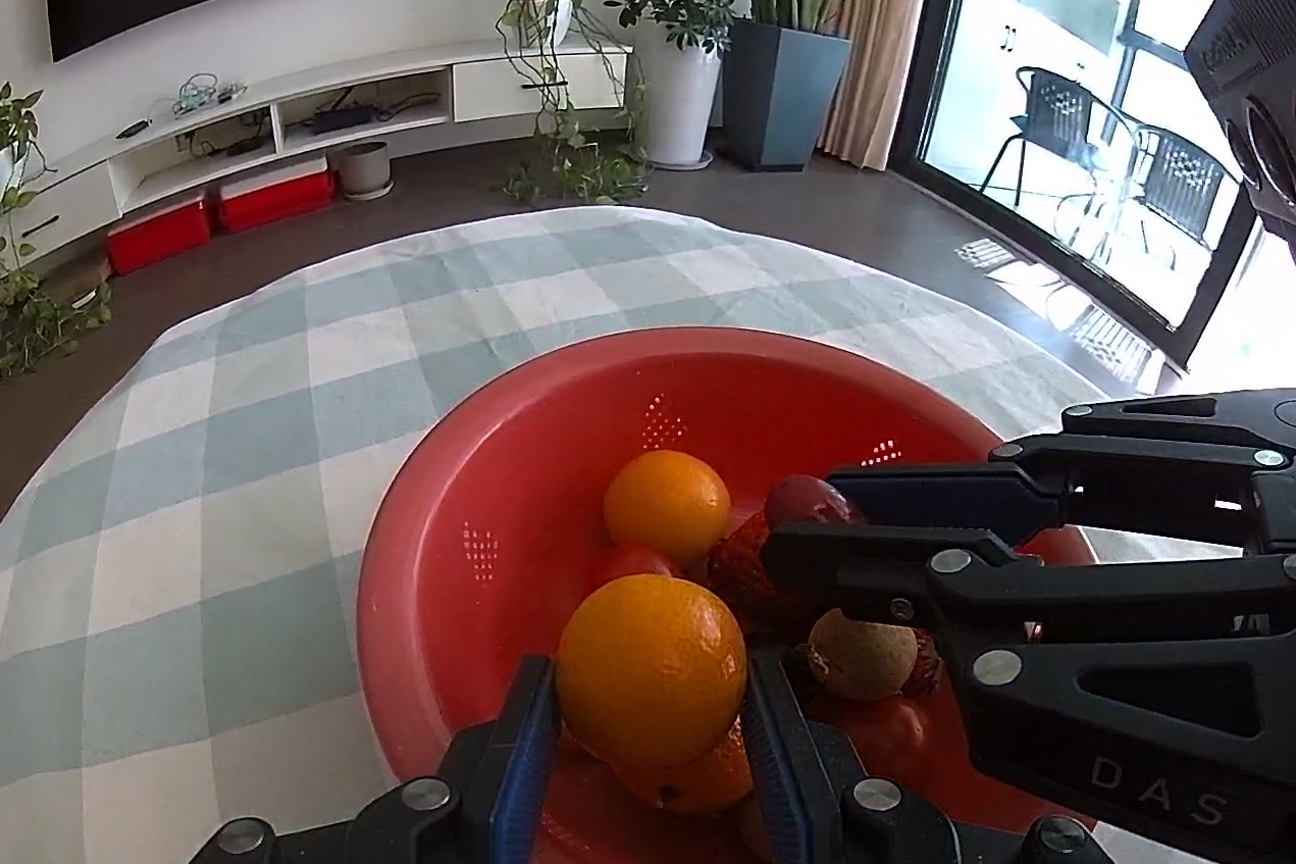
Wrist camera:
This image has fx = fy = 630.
(1) Can you tell how far the orange fruit at (654,655) is from the camera, in inches? Digits only.
Solution: 4.1
(2) Let me check the distance from the red bowl at (489,530) to the orange fruit at (654,655). (Unit: inches) Digits only.
Solution: 3.3
(3) How wide does the hand have to open to take the orange fruit at (654,655), in inches? Digits only.
Solution: 1.3
